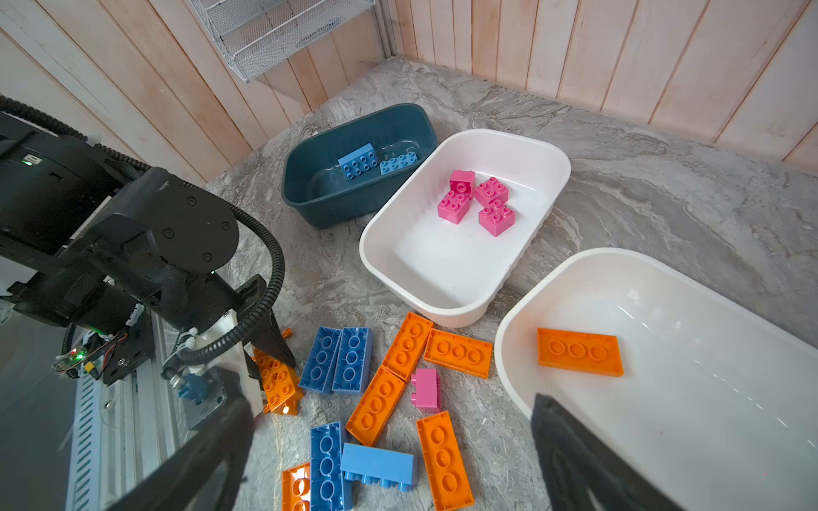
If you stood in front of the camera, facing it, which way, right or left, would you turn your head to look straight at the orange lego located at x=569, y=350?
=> Left
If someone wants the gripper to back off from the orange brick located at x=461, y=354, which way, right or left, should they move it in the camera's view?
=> Left
